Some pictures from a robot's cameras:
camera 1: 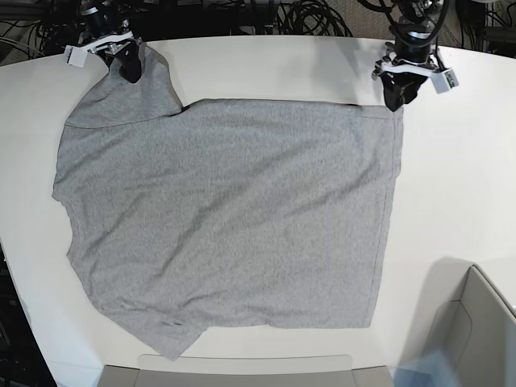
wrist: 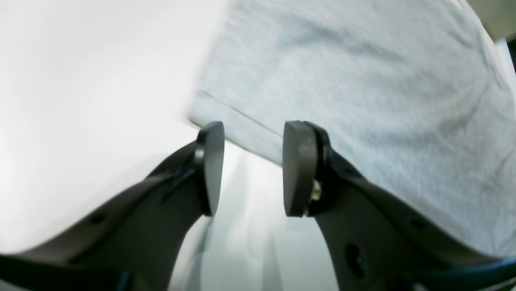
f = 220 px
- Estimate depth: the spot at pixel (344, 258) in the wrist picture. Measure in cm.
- 7.7 centimeters
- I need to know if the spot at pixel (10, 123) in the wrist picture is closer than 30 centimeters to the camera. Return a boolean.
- true
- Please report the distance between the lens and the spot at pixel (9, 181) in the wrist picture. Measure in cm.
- 10.8 centimeters
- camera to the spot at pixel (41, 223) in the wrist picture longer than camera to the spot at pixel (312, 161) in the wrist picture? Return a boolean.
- true
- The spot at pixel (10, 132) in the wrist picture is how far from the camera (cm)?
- 11.2 centimeters
